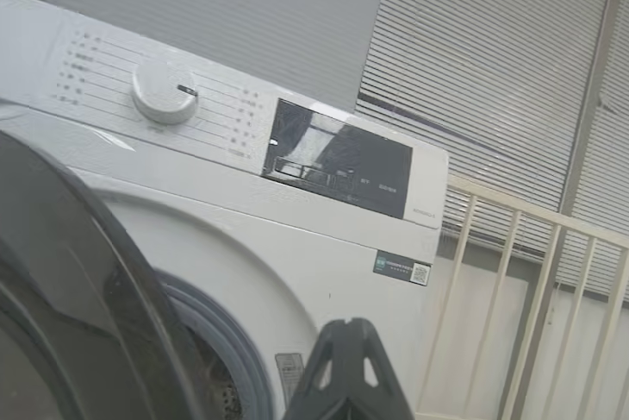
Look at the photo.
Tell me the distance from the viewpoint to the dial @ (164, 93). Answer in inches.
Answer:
About 14.1 in
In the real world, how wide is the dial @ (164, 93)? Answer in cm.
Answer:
About 5.2 cm
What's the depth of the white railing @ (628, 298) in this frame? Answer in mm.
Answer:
About 1508 mm
